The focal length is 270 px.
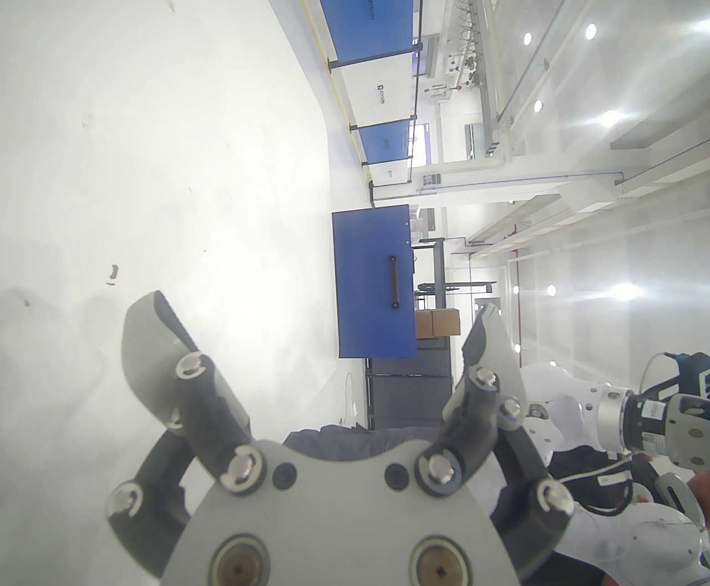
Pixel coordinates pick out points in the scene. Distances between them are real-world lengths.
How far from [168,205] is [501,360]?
21.7 cm

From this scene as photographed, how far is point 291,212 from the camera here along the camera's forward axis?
1.314 feet

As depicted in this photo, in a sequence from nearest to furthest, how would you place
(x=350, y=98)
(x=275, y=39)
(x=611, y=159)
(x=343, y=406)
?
(x=275, y=39) < (x=343, y=406) < (x=350, y=98) < (x=611, y=159)

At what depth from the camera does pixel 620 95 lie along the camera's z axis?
3549 millimetres

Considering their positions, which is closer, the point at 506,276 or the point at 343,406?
the point at 343,406

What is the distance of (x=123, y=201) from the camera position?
5.88 inches

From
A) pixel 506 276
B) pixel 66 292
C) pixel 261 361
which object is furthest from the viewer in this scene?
pixel 506 276

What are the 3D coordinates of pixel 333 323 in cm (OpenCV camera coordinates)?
(-2.6, 7.0, 62.3)

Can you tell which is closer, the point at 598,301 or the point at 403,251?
the point at 403,251

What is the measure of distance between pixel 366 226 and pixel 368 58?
144.31 inches

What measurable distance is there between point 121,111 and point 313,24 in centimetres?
376.1

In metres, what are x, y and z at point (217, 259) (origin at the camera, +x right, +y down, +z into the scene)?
(-0.111, -0.029, 0.231)

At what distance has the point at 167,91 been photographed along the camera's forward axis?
0.180 m

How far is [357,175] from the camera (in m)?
4.998

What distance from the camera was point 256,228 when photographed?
0.298m

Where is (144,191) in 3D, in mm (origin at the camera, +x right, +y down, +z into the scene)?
(-127, -65, 163)

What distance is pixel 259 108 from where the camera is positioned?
0.314m

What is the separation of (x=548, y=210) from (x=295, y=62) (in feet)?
23.652

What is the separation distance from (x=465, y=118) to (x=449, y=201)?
2022mm

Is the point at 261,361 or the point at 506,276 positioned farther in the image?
the point at 506,276

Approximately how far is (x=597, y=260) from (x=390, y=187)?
14.989 ft

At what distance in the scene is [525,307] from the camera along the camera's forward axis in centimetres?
681.6

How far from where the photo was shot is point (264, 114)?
327 mm
